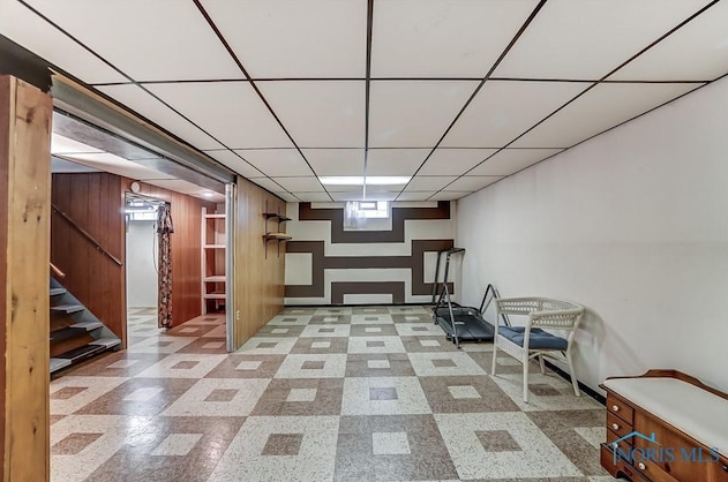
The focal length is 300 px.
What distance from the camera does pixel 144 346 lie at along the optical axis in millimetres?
4530

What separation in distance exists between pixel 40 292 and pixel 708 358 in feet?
12.7

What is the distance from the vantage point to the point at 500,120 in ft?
7.96

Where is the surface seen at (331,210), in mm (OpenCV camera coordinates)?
(-765, -730, 7257)

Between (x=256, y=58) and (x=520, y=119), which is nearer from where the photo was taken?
(x=256, y=58)

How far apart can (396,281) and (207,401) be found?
502 centimetres

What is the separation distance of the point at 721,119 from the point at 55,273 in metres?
7.01

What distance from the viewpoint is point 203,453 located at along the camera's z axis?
2.15 metres

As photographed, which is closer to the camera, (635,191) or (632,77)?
(632,77)

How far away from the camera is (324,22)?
52.6 inches

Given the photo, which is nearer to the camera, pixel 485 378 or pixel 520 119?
pixel 520 119

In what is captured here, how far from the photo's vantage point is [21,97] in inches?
59.3

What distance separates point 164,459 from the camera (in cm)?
210

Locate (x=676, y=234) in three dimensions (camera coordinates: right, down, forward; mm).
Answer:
(2185, -45, 2114)

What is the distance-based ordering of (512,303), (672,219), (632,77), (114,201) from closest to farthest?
(632,77), (672,219), (512,303), (114,201)

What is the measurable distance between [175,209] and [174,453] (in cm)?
467

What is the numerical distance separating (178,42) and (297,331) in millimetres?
4552

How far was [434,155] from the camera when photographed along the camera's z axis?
132 inches

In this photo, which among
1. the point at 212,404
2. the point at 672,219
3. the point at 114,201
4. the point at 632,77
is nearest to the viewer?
the point at 632,77

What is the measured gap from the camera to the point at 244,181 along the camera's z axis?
4557mm

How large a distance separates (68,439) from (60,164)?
3.47 meters

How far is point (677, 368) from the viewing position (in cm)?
208

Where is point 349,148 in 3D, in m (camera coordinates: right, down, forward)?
(-0.15, -0.94, 3.08)
